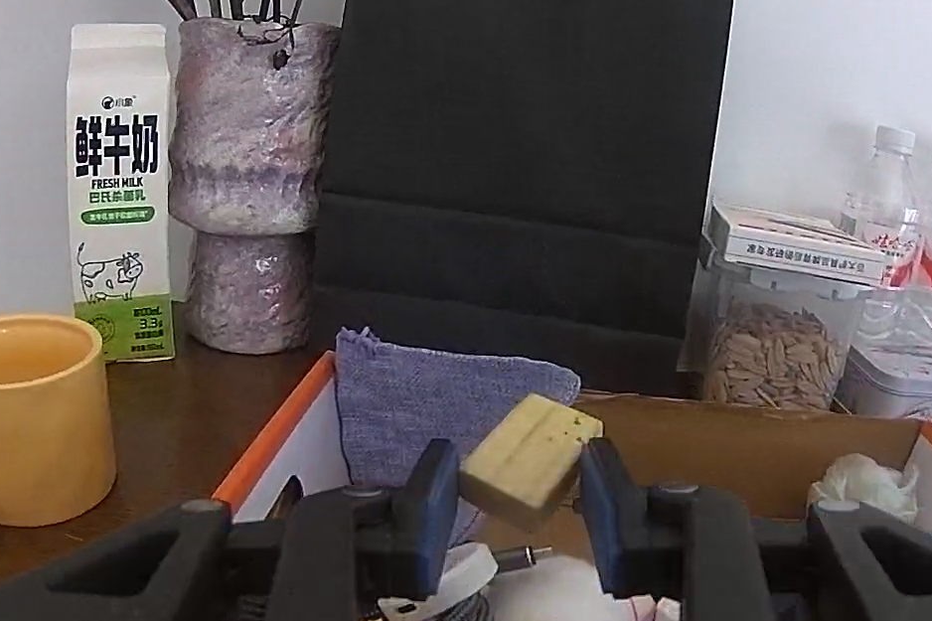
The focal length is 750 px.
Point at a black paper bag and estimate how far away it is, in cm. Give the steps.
Location: (528, 78)
Edge pixels: (337, 61), (716, 113)
Span in pixels = sqrt((716 - 337)^2 + (113 - 61)^2) = 383 px
Real span: about 24.8 cm
Depth = focal length * real span / span in pixels = 750 * 24.8 / 383 = 48.6 cm
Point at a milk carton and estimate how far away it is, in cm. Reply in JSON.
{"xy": [119, 87], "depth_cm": 42.4}
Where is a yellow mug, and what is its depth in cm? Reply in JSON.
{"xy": [15, 433], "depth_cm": 27.0}
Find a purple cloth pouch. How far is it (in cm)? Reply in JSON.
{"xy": [401, 397], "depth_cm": 33.6}
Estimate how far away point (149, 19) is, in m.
0.566
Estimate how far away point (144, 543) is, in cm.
8.1
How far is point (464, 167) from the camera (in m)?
0.478
